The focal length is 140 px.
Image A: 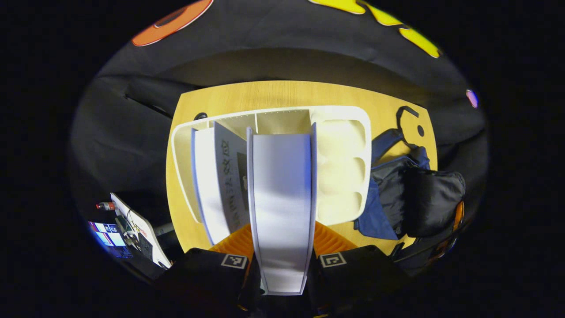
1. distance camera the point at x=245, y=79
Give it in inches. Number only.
14.0
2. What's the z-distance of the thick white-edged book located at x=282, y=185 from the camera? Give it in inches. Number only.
3.6
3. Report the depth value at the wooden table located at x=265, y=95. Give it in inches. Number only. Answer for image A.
14.2
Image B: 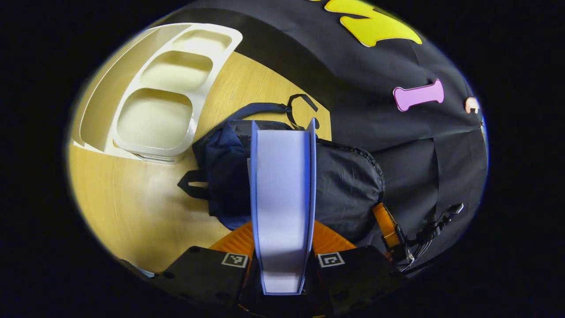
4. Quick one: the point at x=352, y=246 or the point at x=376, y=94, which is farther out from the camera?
point at x=376, y=94
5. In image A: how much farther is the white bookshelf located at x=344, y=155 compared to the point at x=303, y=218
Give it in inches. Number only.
4.0
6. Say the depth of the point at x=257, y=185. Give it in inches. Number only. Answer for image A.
3.6
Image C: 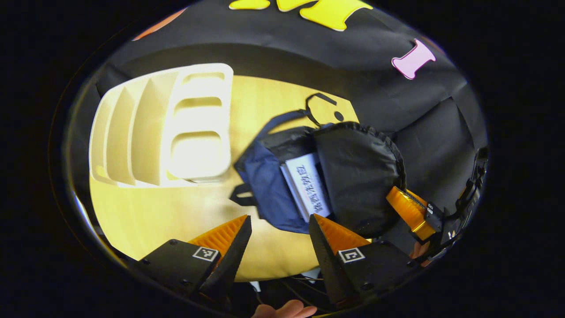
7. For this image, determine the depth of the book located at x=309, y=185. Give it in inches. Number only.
11.6
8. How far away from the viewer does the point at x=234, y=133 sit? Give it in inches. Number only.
12.8
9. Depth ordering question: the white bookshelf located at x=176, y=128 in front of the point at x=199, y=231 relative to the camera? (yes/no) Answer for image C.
Yes.
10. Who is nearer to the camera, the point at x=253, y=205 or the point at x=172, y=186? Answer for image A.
point at x=253, y=205
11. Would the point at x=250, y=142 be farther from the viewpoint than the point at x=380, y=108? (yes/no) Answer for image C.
No.
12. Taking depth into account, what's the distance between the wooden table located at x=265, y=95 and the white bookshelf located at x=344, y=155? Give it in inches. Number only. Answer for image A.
11.9
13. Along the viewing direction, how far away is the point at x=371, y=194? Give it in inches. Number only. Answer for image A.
12.2
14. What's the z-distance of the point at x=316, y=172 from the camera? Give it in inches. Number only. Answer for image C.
12.2
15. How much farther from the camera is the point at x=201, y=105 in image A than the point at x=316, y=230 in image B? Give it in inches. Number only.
10.0
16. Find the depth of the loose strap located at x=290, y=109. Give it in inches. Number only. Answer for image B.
15.8
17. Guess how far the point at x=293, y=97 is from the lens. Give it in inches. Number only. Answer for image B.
17.3
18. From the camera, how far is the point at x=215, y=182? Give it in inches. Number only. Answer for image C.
10.7
